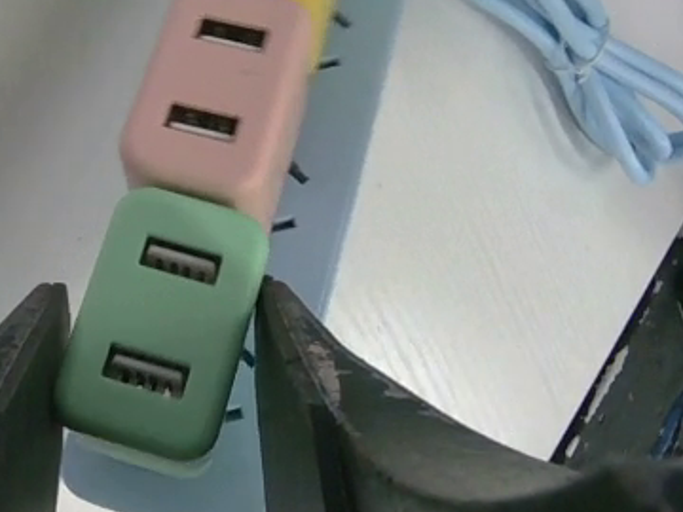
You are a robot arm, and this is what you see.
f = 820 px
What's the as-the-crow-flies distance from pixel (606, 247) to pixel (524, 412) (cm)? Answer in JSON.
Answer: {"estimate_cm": 9.3}
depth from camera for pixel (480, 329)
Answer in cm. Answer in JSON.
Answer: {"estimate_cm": 34.6}
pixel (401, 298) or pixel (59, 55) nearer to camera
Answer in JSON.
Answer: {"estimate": "pixel (59, 55)"}
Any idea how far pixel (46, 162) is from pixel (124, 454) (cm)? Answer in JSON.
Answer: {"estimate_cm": 10.8}
